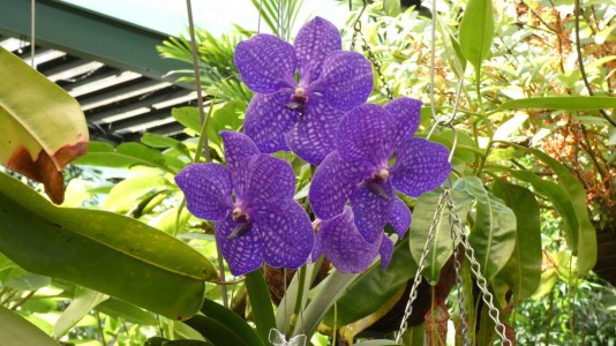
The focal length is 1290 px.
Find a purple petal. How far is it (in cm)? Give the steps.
Location: (315, 130)
Edges: (303, 159), (325, 102)
Apparent span = √((325 - 303)² + (159 - 102)²) = 61 px
Physical span ≈ 4.1 cm
Depth = focal length × physical span / apparent span = 1290 × 4.1 / 61 = 86.7 cm
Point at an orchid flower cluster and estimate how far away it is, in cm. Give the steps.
Location: (323, 140)
Edges: (249, 271), (360, 54)
Apparent span = √((360 - 249)² + (271 - 54)²) = 244 px
Physical span ≈ 16.1 cm
Depth = focal length × physical span / apparent span = 1290 × 16.1 / 244 = 85.1 cm
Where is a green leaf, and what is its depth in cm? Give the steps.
Location: (578, 216)
Edges: (540, 150), (593, 266)
Apparent span = √((593 - 540)² + (266 - 150)²) = 128 px
Physical span ≈ 11.7 cm
Depth = focal length × physical span / apparent span = 1290 × 11.7 / 128 = 117.9 cm
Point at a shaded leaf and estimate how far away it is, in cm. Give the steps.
Location: (525, 241)
Edges: (518, 186), (526, 298)
Apparent span = √((526 - 518)² + (298 - 186)²) = 112 px
Physical span ≈ 10.3 cm
Depth = focal length × physical span / apparent span = 1290 × 10.3 / 112 = 118.6 cm
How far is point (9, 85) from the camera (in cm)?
84.5
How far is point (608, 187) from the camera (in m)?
1.490
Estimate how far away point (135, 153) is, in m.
1.396
